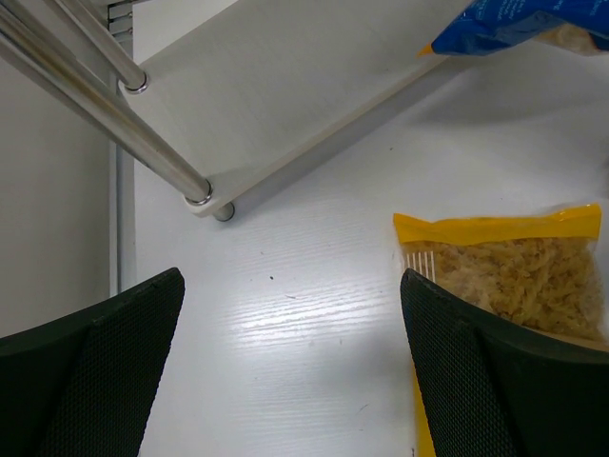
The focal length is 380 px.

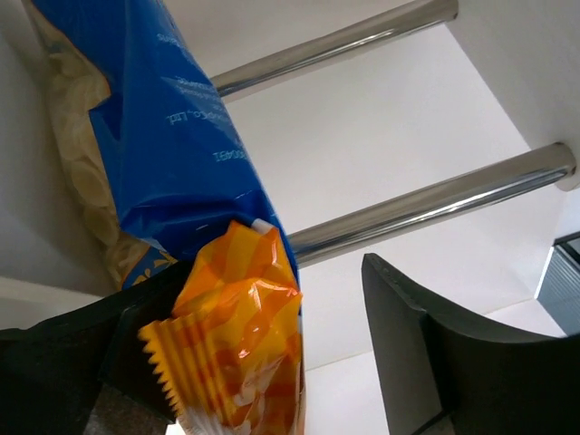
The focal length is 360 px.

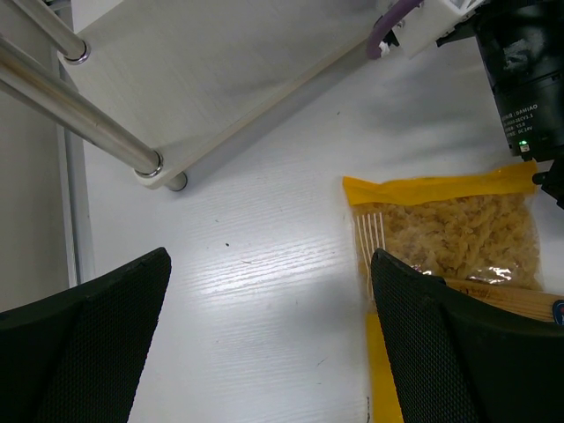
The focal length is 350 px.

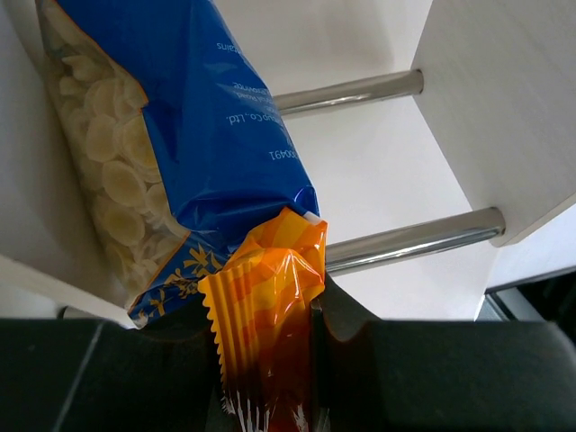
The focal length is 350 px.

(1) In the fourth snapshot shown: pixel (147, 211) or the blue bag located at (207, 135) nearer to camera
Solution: The blue bag located at (207, 135)
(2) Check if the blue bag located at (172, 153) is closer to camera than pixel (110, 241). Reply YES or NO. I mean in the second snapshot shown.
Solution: YES
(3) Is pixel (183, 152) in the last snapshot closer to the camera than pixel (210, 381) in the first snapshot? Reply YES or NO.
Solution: YES
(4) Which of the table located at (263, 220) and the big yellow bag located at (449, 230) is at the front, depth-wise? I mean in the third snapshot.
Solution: The big yellow bag
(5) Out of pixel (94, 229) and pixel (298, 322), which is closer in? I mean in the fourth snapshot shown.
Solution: Pixel (298, 322)
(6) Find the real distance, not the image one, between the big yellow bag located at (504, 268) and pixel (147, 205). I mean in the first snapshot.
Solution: 397 millimetres
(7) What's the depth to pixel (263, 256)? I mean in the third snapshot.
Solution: 379 millimetres
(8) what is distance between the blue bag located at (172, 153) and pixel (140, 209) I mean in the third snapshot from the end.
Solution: 20 millimetres
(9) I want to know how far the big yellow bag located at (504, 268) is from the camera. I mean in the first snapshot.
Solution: 334 millimetres
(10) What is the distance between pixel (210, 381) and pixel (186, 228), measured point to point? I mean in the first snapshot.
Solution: 171 millimetres
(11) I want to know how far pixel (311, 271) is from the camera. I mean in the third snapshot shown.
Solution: 370 millimetres
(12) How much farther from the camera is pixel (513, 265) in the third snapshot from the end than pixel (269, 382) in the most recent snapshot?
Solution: 589 millimetres
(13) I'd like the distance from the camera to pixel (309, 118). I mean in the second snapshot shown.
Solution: 389 millimetres
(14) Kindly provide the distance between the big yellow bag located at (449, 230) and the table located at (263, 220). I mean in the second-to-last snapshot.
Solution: 189 millimetres
